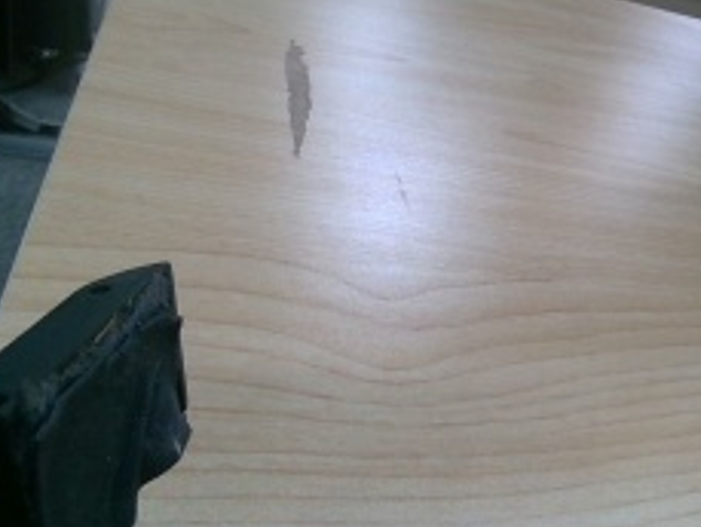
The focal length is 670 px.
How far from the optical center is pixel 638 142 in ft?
1.003

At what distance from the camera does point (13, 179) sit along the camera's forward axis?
1194mm

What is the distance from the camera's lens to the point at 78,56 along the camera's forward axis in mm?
1387

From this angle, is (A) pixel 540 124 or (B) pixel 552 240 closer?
(B) pixel 552 240

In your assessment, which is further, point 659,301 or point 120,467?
point 659,301

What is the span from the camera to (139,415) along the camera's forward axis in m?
0.084

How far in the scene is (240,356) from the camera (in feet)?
0.525

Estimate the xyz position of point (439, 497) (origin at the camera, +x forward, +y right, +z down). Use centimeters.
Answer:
(14.1, 1.9, 5.1)

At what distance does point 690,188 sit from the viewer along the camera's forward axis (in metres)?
0.281

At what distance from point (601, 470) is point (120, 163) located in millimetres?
161

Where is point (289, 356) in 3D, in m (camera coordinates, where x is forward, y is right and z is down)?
(0.163, -0.015, 0.023)

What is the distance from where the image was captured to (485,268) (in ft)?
0.676

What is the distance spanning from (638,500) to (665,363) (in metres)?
0.054

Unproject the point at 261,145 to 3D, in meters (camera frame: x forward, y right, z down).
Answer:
(0.232, -0.030, -0.040)

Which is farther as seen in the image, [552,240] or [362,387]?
[552,240]

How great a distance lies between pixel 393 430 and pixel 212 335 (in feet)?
0.161

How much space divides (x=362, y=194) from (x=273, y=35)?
0.117m

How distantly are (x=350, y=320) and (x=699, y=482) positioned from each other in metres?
0.098

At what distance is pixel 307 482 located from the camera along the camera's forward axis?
138 mm

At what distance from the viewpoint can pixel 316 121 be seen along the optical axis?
0.828ft

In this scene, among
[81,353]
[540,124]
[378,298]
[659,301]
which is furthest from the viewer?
[540,124]

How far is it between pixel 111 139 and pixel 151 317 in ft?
0.471

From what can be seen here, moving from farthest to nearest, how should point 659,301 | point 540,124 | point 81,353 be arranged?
point 540,124 → point 659,301 → point 81,353
